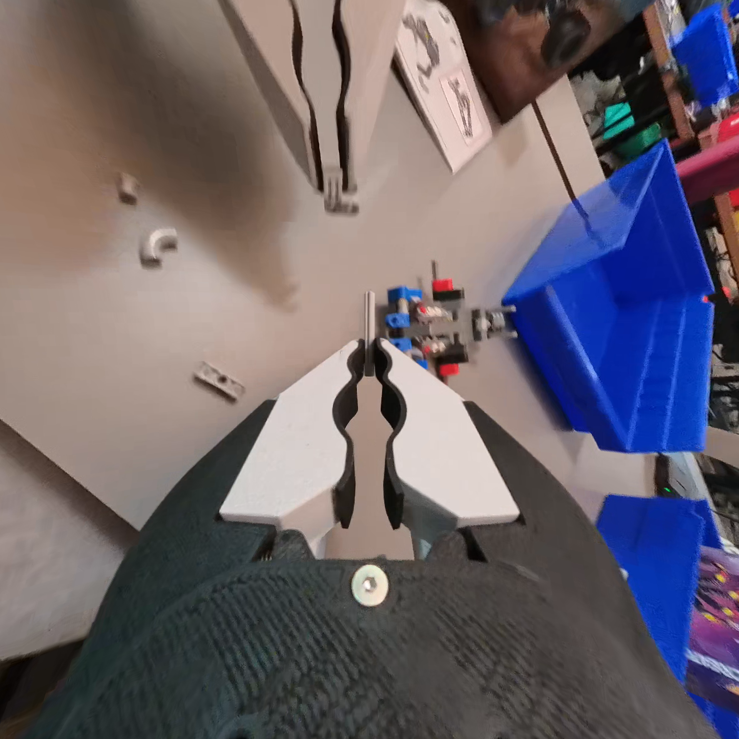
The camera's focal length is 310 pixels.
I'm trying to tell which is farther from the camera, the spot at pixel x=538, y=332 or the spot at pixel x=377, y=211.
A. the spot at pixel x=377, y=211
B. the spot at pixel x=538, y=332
B
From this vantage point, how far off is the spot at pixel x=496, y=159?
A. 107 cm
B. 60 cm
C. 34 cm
C
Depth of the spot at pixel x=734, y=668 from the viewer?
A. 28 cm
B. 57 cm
A
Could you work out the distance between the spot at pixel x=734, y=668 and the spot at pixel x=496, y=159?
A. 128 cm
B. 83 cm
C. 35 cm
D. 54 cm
D
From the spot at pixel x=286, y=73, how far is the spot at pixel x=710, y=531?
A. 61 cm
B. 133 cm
A
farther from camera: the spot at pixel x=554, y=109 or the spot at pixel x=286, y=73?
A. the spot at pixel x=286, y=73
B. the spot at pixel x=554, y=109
B
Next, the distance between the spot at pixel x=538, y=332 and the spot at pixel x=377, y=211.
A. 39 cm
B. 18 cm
B
